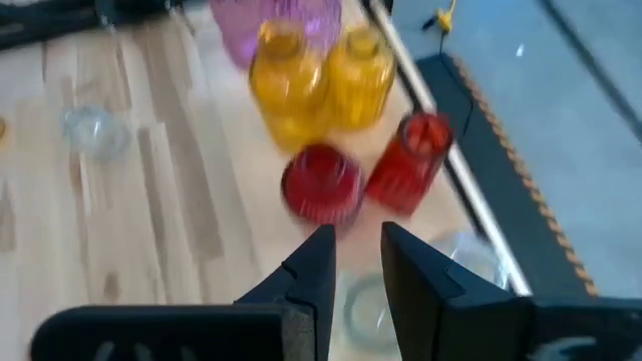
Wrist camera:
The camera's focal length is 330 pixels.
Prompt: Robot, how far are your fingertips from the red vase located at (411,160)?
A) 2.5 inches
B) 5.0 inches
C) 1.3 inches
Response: B) 5.0 inches

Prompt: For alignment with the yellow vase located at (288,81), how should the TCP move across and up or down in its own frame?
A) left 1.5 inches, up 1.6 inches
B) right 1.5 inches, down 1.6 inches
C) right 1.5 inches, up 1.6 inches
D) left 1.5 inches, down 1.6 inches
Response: A) left 1.5 inches, up 1.6 inches

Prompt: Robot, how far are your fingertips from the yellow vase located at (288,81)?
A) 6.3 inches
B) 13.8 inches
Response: A) 6.3 inches

